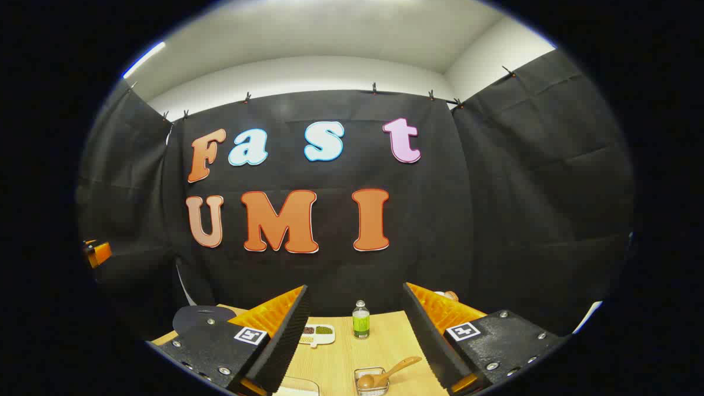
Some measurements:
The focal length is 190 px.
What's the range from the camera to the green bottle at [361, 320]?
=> about 20.4 inches
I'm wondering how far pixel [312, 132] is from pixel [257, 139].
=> about 11.6 inches
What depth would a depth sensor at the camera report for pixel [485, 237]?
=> about 30.1 inches
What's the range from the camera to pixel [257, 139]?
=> about 33.2 inches
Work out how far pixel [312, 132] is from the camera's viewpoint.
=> about 33.9 inches
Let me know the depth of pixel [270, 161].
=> about 32.6 inches
